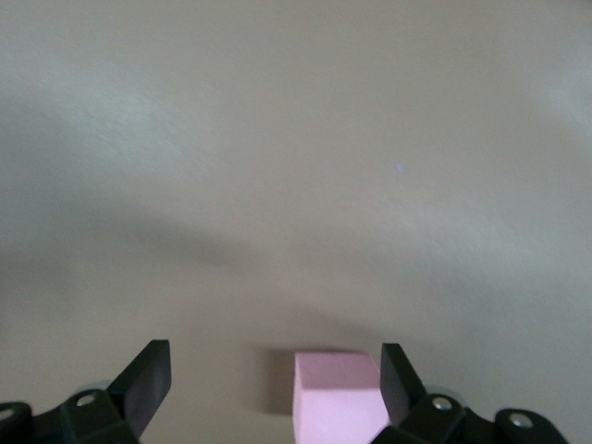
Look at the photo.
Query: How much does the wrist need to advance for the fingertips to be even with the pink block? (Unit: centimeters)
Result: 8.1 cm
